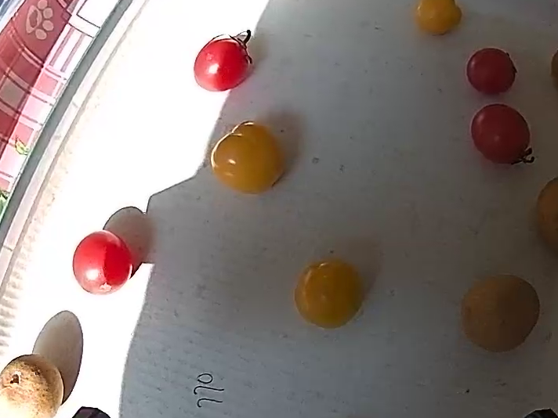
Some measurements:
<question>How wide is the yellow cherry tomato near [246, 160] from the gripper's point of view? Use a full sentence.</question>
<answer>The width across the yellow cherry tomato near [246, 160] works out to 2.3 centimeters.</answer>
